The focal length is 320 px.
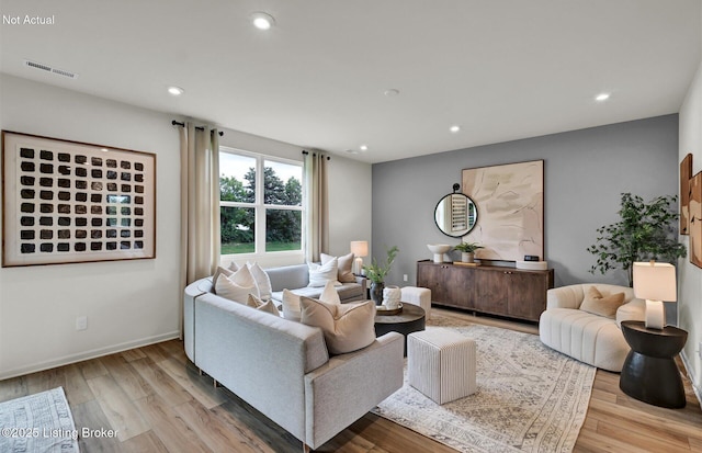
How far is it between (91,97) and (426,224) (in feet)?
16.7

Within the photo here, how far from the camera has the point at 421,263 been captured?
18.0ft

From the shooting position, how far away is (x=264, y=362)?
6.69ft

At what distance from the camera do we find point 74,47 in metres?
2.40

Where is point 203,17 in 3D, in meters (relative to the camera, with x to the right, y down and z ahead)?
(-0.94, -1.34, 2.03)

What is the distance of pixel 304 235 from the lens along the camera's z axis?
5492mm

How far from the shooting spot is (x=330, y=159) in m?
5.96

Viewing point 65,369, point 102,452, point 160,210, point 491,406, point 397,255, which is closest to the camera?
point 102,452

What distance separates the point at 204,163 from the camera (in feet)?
13.3

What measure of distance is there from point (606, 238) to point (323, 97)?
405 centimetres

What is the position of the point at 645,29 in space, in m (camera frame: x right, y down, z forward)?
(2.00, -1.34, 2.15)

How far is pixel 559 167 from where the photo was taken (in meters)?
4.57

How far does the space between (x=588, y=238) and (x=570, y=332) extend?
5.73 feet

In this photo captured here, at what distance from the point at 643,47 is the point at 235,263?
14.7ft

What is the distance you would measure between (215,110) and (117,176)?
1269 mm

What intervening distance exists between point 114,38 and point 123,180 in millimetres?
1666

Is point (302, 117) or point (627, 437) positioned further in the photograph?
point (302, 117)

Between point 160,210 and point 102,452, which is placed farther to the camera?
point 160,210

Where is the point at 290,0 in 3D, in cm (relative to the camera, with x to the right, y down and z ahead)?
(-36, -133, 187)

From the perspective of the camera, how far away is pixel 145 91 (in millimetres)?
3164

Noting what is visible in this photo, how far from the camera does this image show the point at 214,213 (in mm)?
4188

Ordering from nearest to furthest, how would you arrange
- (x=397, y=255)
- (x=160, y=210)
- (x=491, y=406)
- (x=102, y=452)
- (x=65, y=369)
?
(x=102, y=452)
(x=491, y=406)
(x=65, y=369)
(x=160, y=210)
(x=397, y=255)

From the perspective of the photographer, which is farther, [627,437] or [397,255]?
[397,255]
